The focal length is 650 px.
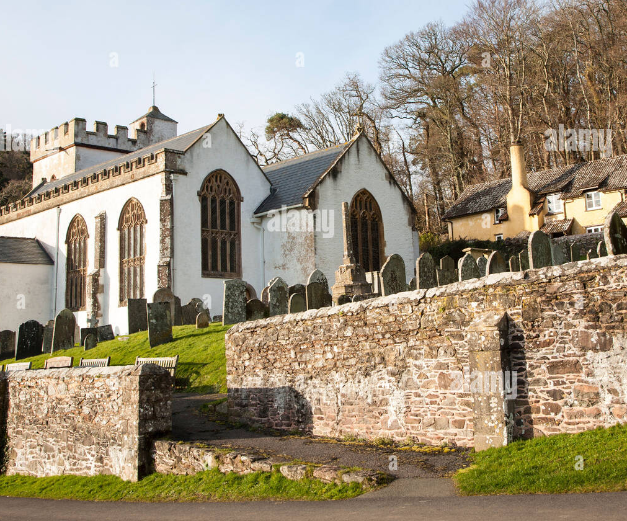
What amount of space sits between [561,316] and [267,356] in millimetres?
6079

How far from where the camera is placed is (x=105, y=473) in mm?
11183

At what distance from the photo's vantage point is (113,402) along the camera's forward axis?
36.4 ft

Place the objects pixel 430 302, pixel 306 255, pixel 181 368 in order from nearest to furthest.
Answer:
pixel 430 302, pixel 181 368, pixel 306 255

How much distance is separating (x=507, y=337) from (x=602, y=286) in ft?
4.70

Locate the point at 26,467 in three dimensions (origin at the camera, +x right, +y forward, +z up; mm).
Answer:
(-5756, 13046, -4144)

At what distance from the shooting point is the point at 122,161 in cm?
3641

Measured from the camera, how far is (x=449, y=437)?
992 centimetres

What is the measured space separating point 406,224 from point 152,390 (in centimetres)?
2446

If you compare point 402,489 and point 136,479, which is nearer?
point 402,489

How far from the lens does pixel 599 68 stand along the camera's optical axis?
139 feet

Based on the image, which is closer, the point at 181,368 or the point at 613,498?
the point at 613,498

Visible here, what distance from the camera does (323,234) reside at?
2969cm

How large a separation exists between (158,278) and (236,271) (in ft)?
12.8

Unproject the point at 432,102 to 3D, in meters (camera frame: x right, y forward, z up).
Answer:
(8.75, 48.04, 11.65)

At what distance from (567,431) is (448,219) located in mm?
34993

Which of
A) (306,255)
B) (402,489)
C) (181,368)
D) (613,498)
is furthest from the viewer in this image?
(306,255)

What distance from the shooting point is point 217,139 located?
3122cm

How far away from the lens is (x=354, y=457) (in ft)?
32.2

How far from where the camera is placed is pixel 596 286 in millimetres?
8635

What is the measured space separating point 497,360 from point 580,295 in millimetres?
1400

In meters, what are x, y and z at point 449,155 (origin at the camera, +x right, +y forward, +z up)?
(9.89, 47.50, 7.59)
